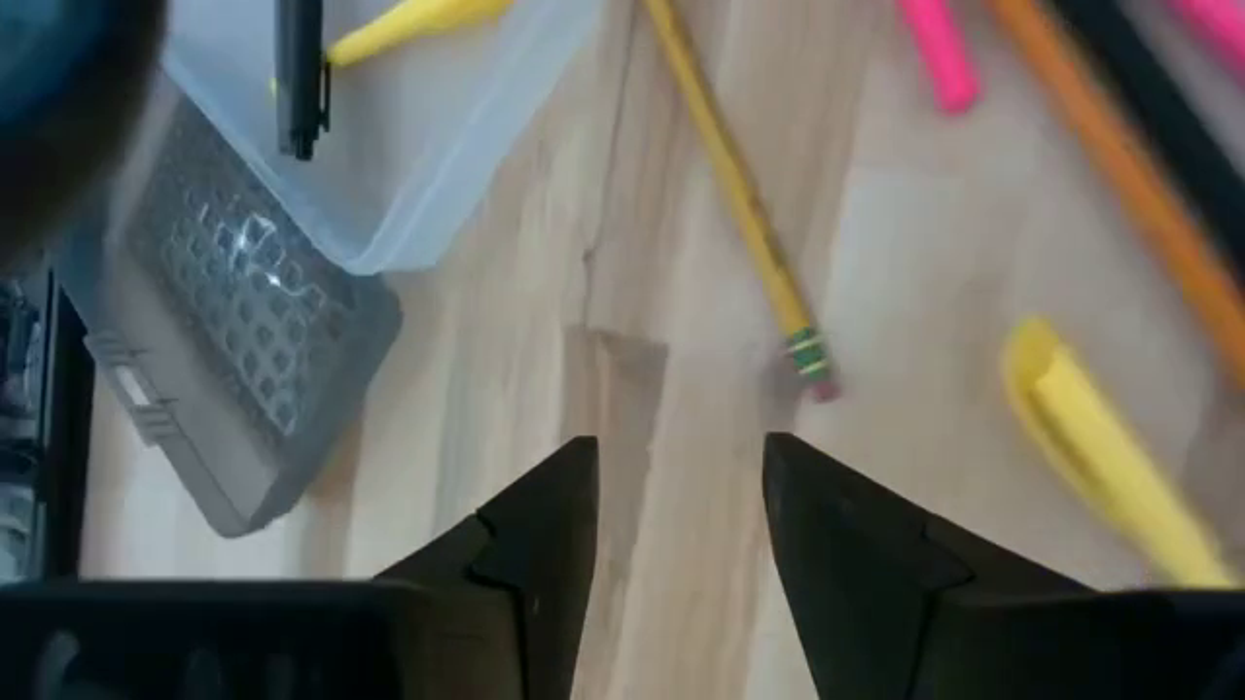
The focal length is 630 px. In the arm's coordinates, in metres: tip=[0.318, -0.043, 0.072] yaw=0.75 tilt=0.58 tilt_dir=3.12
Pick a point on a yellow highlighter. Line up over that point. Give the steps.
Yellow highlighter: at (1074, 426)
Where the gripper would land: (785, 432)
Error right in the image ≈ 0.069 m
Error up in the image ≈ 0.004 m
Image right, in the arm's axes = (cos(yaw), sin(yaw)) = (cos(0.75), sin(0.75)) = (0.732, 0.682)
Image up, in the arm's axes = (-sin(yaw), cos(yaw)) = (-0.682, 0.732)
Move = error right × image right + error up × image up = 0.069 × (0.732, 0.682) + 0.004 × (-0.682, 0.732) = (0.048, 0.050) m
Target = tip + move = (0.318, -0.043) + (0.048, 0.050) = (0.366, 0.007) m
Distance to move = √(0.048² + 0.050²) = 0.069 m
Lined up before the move (within 0.02 m)? 0.069 ≥ 0.02, so no
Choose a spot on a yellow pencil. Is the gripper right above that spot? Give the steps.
Yellow pencil: at (806, 347)
Where the gripper would land: (785, 432)
Error right in the image ≈ 0.008 m
Error up in the image ≈ 0.026 m
Image right, in the arm's axes = (cos(yaw), sin(yaw)) = (cos(0.75), sin(0.75)) = (0.732, 0.682)
Image up, in the arm's axes = (-sin(yaw), cos(yaw)) = (-0.682, 0.732)
Move = error right × image right + error up × image up = 0.008 × (0.732, 0.682) + 0.026 × (-0.682, 0.732) = (-0.012, 0.024) m
Target = tip + move = (0.318, -0.043) + (-0.012, 0.024) = (0.306, -0.019) m
Distance to move = √((-0.012)² + 0.024²) = 0.027 m
Lined up (within 0.02 m)? 0.027 ≥ 0.02, so no
